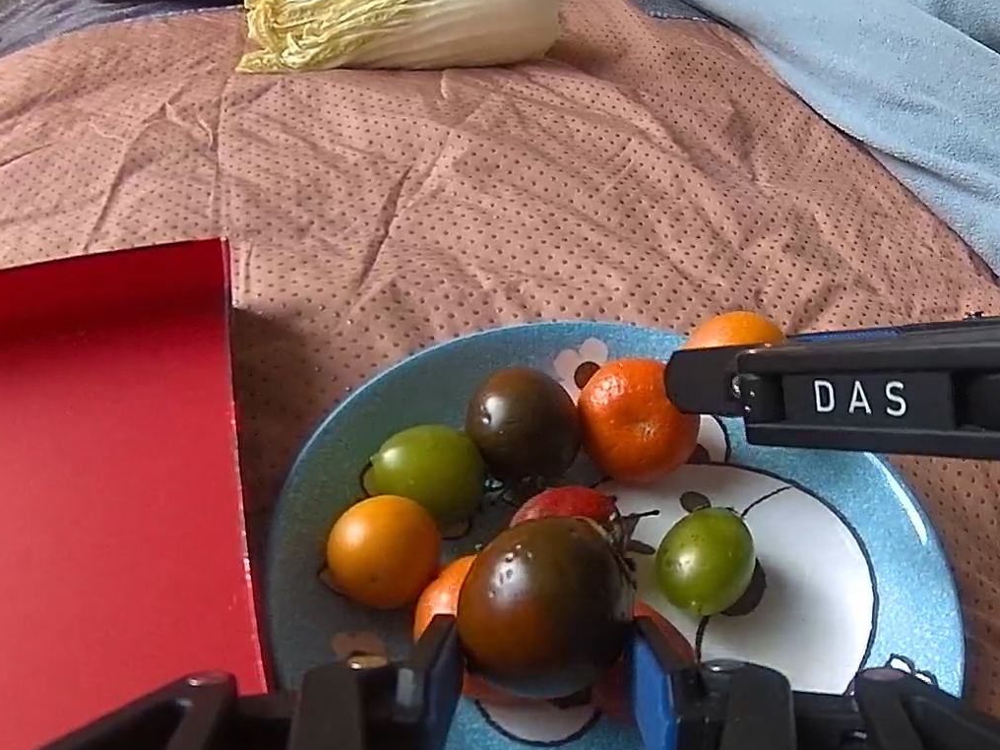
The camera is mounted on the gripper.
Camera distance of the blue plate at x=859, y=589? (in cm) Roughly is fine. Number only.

22

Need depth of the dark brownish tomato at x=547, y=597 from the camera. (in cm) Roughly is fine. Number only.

13

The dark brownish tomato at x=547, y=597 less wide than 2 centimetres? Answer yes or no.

no

